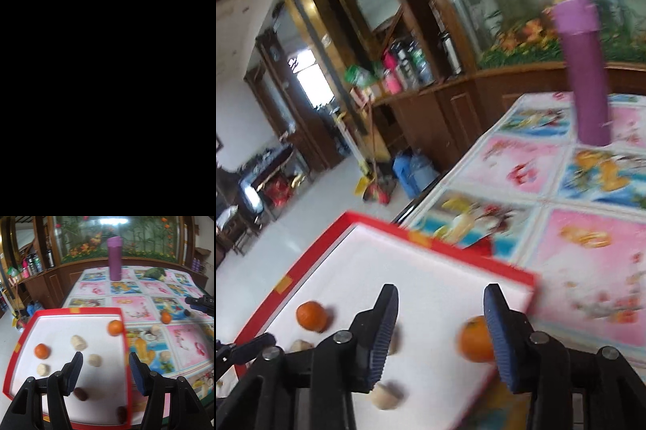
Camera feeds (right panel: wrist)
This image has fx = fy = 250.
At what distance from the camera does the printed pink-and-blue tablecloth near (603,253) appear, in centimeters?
18.4 centimeters

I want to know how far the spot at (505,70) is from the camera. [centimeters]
109.4 centimeters

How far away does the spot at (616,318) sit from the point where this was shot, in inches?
5.4 inches

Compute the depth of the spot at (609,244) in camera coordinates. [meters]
0.186 meters

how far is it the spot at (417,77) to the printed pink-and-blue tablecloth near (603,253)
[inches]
66.7 inches

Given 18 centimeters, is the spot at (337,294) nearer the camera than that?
no

